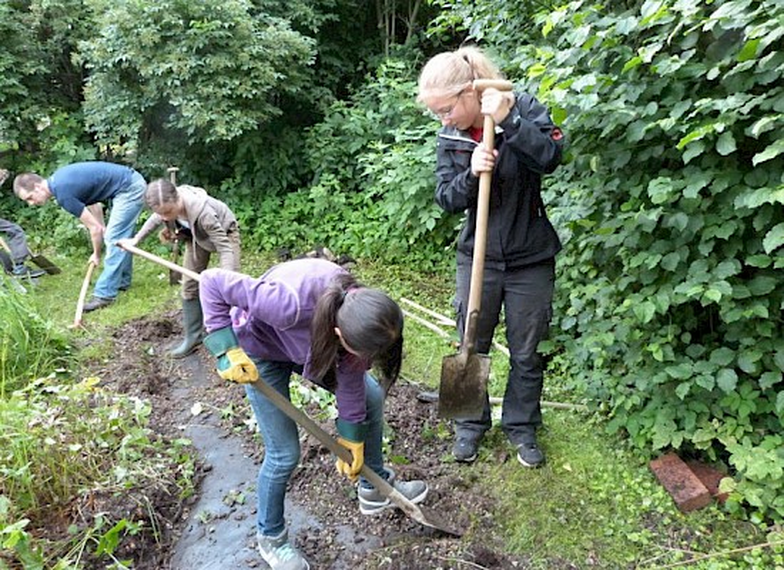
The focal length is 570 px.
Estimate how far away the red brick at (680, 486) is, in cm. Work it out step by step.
Edge pixels: (661, 455), (700, 509)
Physical size ≈ 31.0 cm
Size in the image = √((700 − 661)² + (509 − 455)²) = 67 px
Distance from the camera = focal length × physical size / size in the image = 570 × 31.0 / 67 = 263.7 cm
